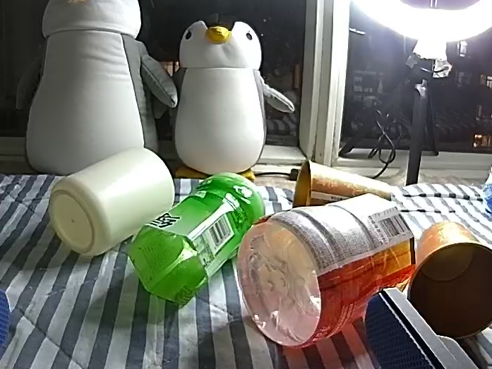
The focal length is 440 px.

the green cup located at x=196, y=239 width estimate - 5.6 centimetres
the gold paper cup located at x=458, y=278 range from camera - 26.7 centimetres
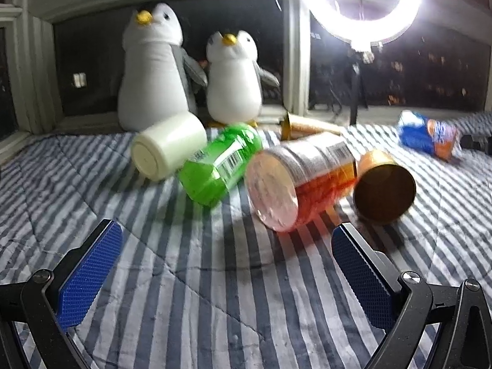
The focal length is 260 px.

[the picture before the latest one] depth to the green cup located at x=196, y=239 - 28.6 centimetres
